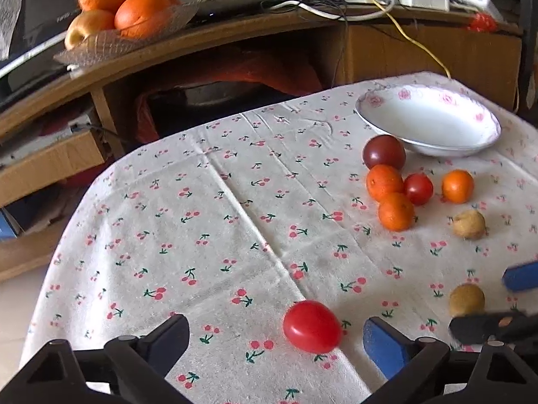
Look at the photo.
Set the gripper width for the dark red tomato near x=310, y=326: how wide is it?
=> 1.4 inches
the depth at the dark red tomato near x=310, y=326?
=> 6.7 inches
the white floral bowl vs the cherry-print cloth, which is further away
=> the white floral bowl
